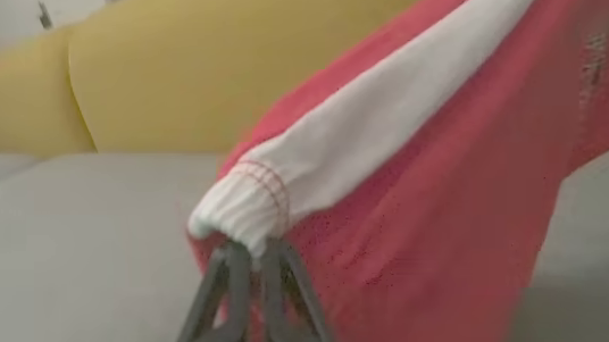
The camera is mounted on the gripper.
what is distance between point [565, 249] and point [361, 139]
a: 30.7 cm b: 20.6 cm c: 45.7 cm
a
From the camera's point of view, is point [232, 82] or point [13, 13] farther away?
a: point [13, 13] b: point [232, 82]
a
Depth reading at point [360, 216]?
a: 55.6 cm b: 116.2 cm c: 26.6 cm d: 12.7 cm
d
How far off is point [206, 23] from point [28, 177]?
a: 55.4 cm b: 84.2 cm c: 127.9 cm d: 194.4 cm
a
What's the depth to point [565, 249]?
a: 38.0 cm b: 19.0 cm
a
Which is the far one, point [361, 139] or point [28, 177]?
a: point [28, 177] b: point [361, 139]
a
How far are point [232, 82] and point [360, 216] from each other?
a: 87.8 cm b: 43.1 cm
a
